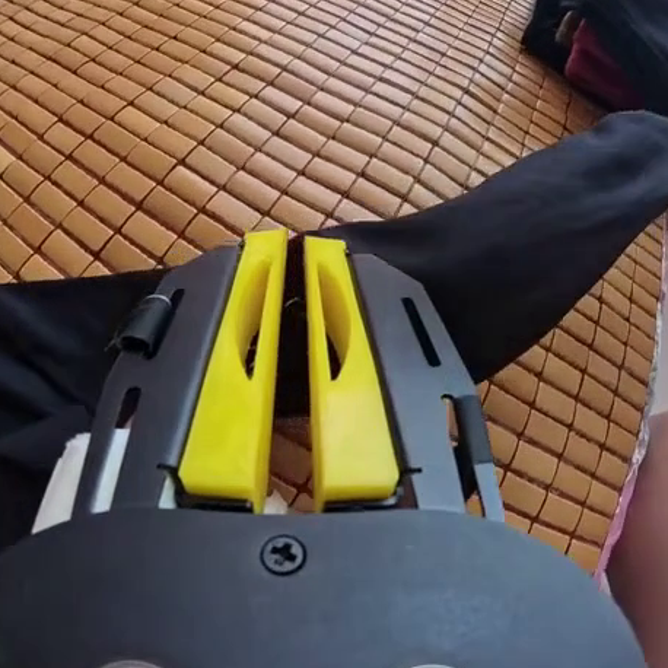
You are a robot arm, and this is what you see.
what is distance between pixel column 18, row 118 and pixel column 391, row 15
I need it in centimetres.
I'd say 46.1 centimetres.

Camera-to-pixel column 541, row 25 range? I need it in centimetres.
It's about 42.0 centimetres away.

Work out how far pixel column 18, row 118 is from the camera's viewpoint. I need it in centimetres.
I'd say 27.6 centimetres.

